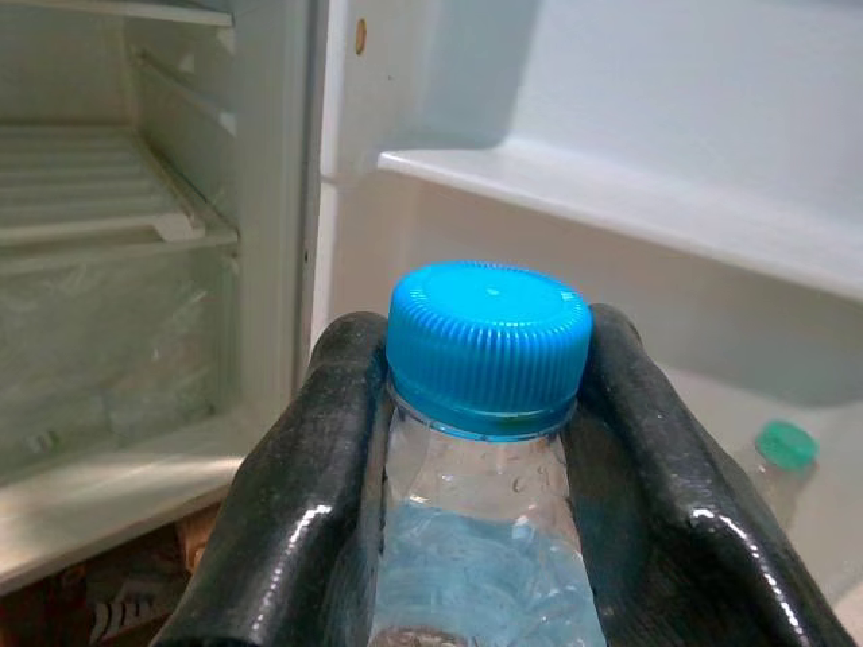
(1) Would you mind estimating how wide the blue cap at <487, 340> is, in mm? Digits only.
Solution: 28
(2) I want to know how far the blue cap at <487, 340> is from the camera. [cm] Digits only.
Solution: 6.8
